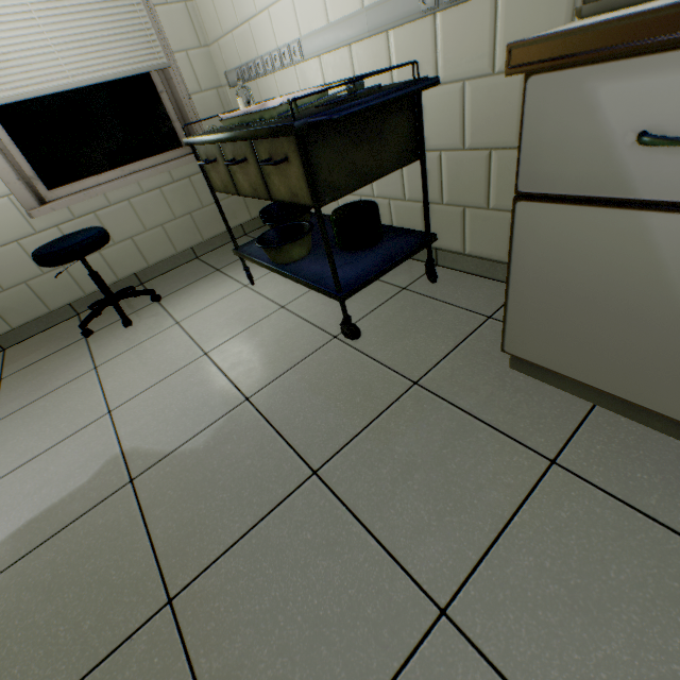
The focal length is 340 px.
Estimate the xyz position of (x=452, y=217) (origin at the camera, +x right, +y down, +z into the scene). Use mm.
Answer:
(572, -626, 1734)

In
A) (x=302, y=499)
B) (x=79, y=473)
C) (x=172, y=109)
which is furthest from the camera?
(x=172, y=109)

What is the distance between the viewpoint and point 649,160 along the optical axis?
2.12 feet

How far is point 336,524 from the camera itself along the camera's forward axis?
969 mm

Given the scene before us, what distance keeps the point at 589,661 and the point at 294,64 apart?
2633 millimetres

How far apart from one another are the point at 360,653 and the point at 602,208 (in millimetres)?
1109

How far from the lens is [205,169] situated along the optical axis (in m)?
1.86

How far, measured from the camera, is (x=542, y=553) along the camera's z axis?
2.66 feet

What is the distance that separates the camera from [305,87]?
2020mm

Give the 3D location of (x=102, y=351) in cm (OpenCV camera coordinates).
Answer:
(-146, 7, 208)

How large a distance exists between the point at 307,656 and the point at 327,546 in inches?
8.8

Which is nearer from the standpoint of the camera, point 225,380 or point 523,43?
point 523,43

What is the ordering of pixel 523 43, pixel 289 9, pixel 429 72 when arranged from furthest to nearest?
pixel 289 9 > pixel 429 72 > pixel 523 43

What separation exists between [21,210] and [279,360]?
2.14m

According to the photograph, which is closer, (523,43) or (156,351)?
(523,43)

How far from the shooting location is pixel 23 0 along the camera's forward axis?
1.91 m

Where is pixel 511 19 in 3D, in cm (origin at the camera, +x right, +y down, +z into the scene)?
(57, -107, 114)

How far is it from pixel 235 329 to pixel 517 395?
56.8 inches

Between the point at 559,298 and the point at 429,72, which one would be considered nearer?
the point at 559,298

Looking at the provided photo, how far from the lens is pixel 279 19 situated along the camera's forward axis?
1888 mm

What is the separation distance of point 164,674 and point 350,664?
44 cm

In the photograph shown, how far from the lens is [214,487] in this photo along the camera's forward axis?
116 cm

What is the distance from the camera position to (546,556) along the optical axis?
80 centimetres
